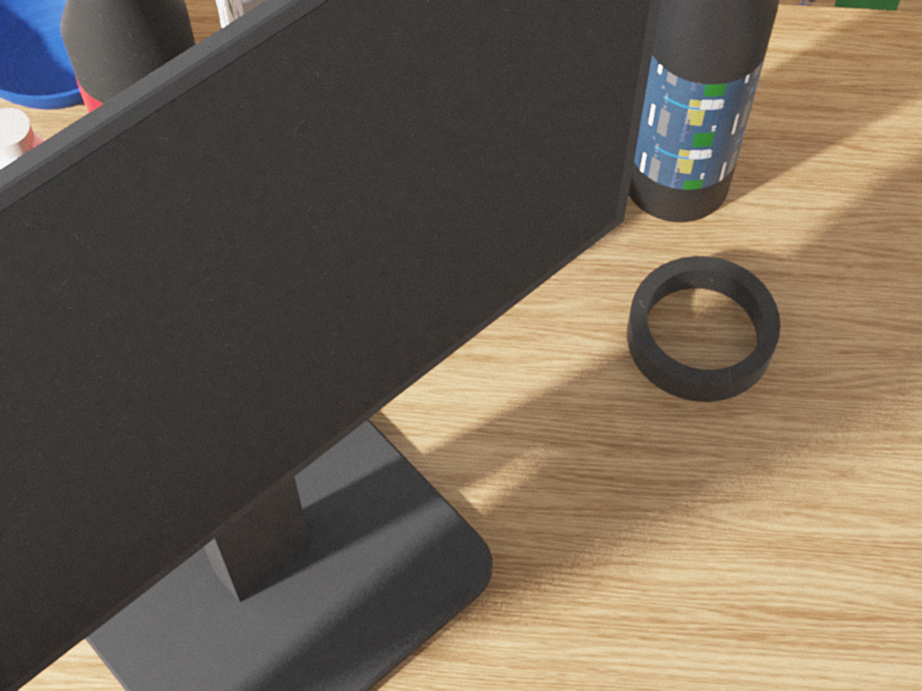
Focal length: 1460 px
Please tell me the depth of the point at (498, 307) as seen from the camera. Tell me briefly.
The distance between the lens and the point at (498, 307) is 0.818 m.

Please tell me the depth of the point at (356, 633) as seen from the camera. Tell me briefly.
The distance between the lens and the point at (356, 633) is 0.870 m.

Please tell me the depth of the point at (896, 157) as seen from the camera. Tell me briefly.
The distance between the lens and the point at (896, 157) is 1.054 m.

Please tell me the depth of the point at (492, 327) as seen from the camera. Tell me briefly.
The distance between the lens and the point at (492, 327) is 0.985 m.

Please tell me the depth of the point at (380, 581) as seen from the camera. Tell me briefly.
The distance between the lens and the point at (380, 581) is 0.886 m.

